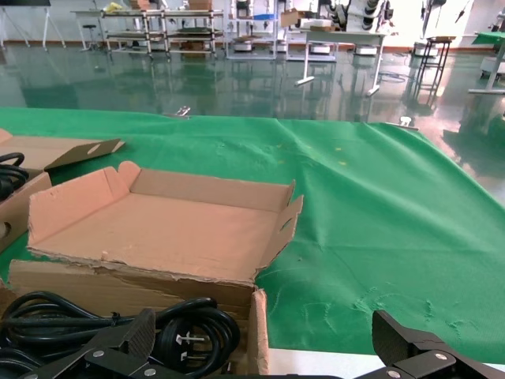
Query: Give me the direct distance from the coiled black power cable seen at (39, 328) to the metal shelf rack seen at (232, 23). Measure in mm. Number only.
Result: 4904
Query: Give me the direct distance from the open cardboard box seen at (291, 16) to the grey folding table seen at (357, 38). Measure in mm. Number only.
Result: 776
